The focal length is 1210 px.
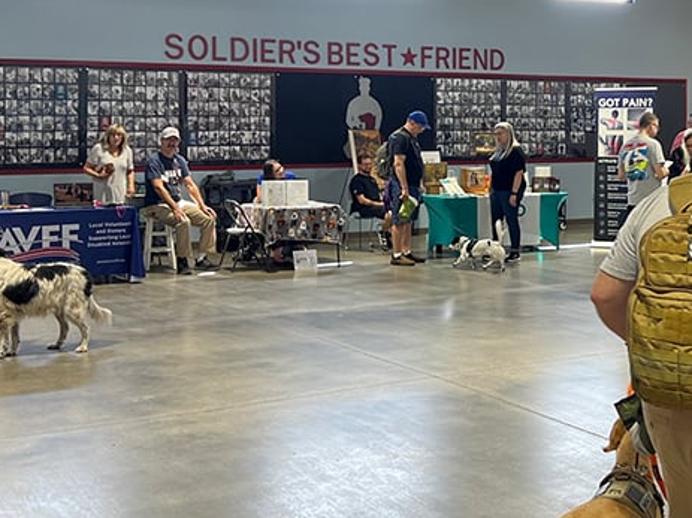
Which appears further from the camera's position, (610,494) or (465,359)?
(465,359)

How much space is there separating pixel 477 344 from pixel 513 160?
16.5 ft

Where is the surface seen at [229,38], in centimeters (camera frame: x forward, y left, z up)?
(1557, 145, 279)

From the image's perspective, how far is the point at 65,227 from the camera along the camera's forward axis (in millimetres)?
11581

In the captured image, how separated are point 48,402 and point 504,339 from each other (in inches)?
127

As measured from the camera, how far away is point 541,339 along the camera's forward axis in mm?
8520

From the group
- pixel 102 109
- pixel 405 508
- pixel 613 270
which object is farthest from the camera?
pixel 102 109

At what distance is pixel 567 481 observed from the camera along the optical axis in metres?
5.13

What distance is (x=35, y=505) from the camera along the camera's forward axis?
16.5 ft

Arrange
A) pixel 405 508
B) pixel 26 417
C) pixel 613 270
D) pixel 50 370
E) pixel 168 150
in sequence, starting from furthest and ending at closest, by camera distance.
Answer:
pixel 168 150, pixel 50 370, pixel 26 417, pixel 405 508, pixel 613 270

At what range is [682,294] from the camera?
2529mm

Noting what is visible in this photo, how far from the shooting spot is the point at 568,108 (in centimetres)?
1807

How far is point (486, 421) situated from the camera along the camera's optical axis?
6.17 m

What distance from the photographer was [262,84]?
1585 cm

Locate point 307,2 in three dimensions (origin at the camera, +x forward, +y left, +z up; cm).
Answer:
(1606, 49, 337)

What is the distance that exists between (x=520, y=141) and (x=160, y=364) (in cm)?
1073

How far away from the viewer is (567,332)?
8.81 metres

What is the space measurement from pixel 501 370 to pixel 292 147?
29.5ft

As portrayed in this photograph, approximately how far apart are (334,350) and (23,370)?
199cm

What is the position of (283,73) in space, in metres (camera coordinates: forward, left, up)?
(15.94, 0.80, 2.41)

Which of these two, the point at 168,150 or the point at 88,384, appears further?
the point at 168,150

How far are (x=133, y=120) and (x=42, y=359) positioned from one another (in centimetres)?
738
